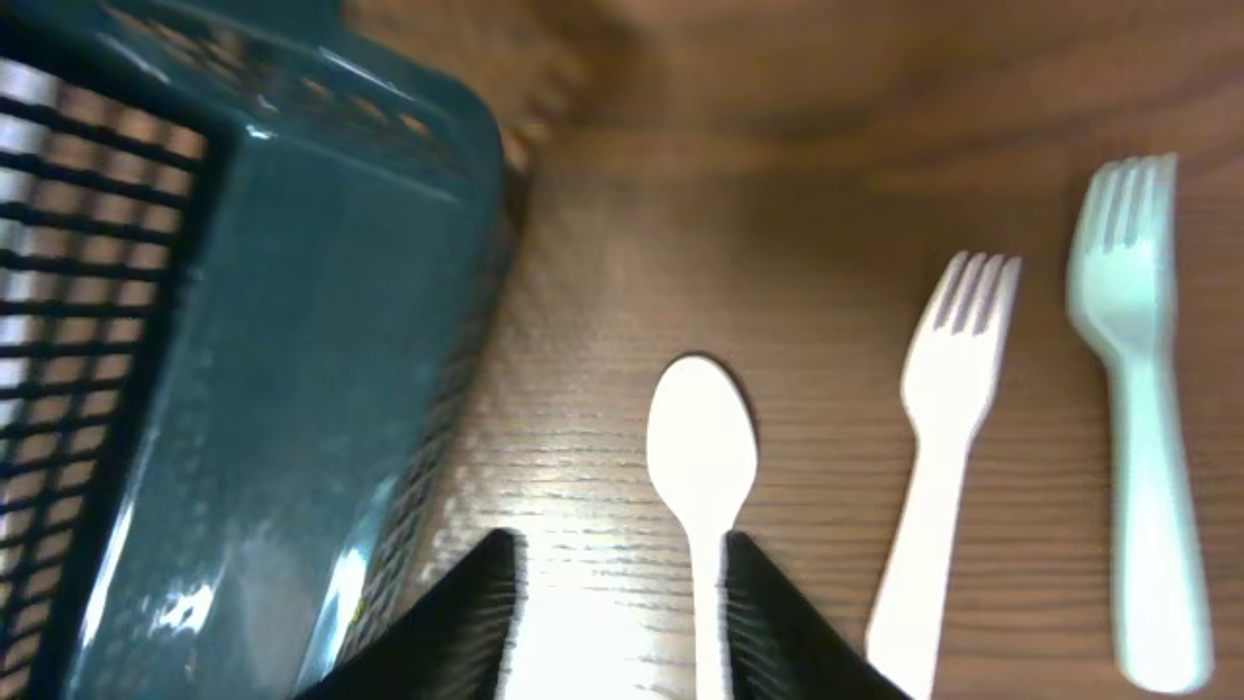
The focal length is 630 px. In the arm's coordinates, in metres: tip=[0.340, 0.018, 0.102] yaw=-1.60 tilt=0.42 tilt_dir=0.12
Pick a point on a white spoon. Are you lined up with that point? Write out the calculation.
White spoon: pixel (702, 436)
Spot straight below the gripper: (640, 451)
Error right in the picture ≈ 0.020 m
Error up in the picture ≈ 0.006 m
Picture right, in the arm's axes = (cos(yaw), sin(yaw)) = (cos(-1.60), sin(-1.60)) = (-0.029, -1.000)
Picture up, in the arm's axes = (-sin(yaw), cos(yaw)) = (1.000, -0.029)
Move = error right × picture right + error up × picture up = 0.020 × (-0.029, -1.000) + 0.006 × (1.000, -0.029) = (0.005, -0.020) m
Target = tip + move = (0.340, 0.018) + (0.005, -0.020) = (0.345, -0.002) m
Distance to move = √(0.005² + (-0.020)²) = 0.021 m
Lined up (within 0.02 m)? 0.021 ≥ 0.02, so no
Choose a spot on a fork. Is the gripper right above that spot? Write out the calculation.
Fork: pixel (961, 331)
Spot straight below the gripper: (640, 451)
Error right in the picture ≈ 0.099 m
Error up in the picture ≈ 0.040 m
Picture right, in the arm's axes = (cos(yaw), sin(yaw)) = (cos(-1.60), sin(-1.60)) = (-0.029, -1.000)
Picture up, in the arm's axes = (-sin(yaw), cos(yaw)) = (1.000, -0.029)
Move = error right × picture right + error up × picture up = 0.099 × (-0.029, -1.000) + 0.040 × (1.000, -0.029) = (0.037, -0.100) m
Target = tip + move = (0.340, 0.018) + (0.037, -0.100) = (0.377, -0.082) m
Distance to move = √(0.037² + (-0.100)²) = 0.107 m
Lined up (within 0.02 m)? 0.107 ≥ 0.02, so no
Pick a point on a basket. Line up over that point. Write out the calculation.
Basket: pixel (257, 245)
Spot straight below the gripper: (640, 451)
Error right in the picture ≈ -0.130 m
Error up in the picture ≈ 0.068 m
Picture right, in the arm's axes = (cos(yaw), sin(yaw)) = (cos(-1.60), sin(-1.60)) = (-0.029, -1.000)
Picture up, in the arm's axes = (-sin(yaw), cos(yaw)) = (1.000, -0.029)
Move = error right × picture right + error up × picture up = -0.130 × (-0.029, -1.000) + 0.068 × (1.000, -0.029) = (0.072, 0.128) m
Target = tip + move = (0.340, 0.018) + (0.072, 0.128) = (0.412, 0.146) m
Distance to move = √(0.072² + 0.128²) = 0.147 m
Already lined up (within 0.02 m)? 0.147 ≥ 0.02, so no
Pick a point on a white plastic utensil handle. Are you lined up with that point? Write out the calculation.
White plastic utensil handle: pixel (1163, 638)
Spot straight below the gripper: (640, 451)
Error right in the picture ≈ 0.162 m
Error up in the picture ≈ -0.055 m
Picture right, in the arm's axes = (cos(yaw), sin(yaw)) = (cos(-1.60), sin(-1.60)) = (-0.029, -1.000)
Picture up, in the arm's axes = (-sin(yaw), cos(yaw)) = (1.000, -0.029)
Move = error right × picture right + error up × picture up = 0.162 × (-0.029, -1.000) + (-0.055) × (1.000, -0.029) = (-0.060, -0.160) m
Target = tip + move = (0.340, 0.018) + (-0.060, -0.160) = (0.280, -0.142) m
Distance to move = √((-0.060)² + (-0.160)²) = 0.171 m
Lined up (within 0.02 m)? 0.171 ≥ 0.02, so no
